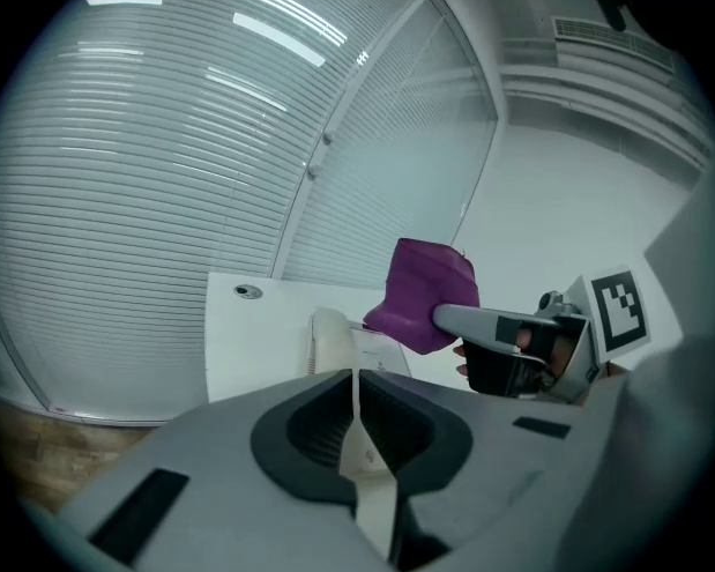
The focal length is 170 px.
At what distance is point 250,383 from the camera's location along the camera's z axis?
0.599 ft

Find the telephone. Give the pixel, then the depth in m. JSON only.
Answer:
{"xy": [332, 340], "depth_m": 0.206}

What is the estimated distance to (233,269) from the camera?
422 millimetres

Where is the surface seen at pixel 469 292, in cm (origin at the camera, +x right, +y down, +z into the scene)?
(10.6, 0.7, 14.8)

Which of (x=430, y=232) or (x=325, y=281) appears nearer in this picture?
(x=325, y=281)

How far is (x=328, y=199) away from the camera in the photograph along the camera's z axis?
49.8 cm

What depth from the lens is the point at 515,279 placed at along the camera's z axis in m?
0.84

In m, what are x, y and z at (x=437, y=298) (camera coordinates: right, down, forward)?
(0.075, 0.012, 0.155)

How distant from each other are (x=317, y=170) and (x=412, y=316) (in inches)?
17.63

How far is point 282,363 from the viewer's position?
0.782ft

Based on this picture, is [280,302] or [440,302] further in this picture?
[280,302]

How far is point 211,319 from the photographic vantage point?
24.5cm

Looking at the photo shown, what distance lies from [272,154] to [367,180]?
0.32m

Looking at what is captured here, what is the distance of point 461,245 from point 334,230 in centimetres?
92.6

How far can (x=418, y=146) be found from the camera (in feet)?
1.90

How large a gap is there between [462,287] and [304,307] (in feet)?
1.20

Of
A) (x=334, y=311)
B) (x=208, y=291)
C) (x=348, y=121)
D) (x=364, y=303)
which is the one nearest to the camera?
(x=334, y=311)

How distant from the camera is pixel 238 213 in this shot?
0.37 metres
